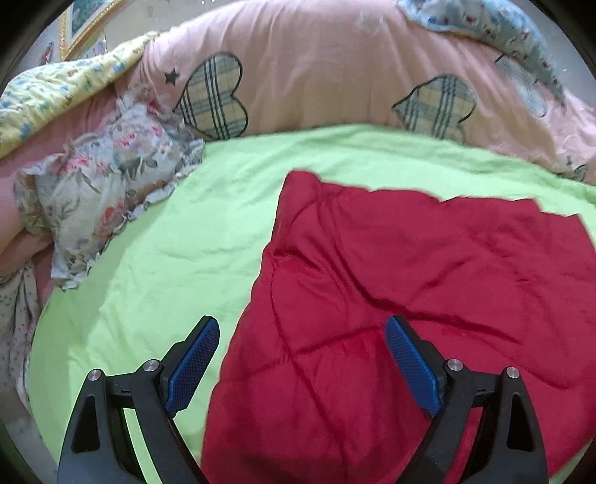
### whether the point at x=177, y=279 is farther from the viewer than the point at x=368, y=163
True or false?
False

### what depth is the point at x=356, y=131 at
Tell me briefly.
Its depth is about 441 mm.

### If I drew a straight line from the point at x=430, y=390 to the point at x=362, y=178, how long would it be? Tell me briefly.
Just about 376 mm.

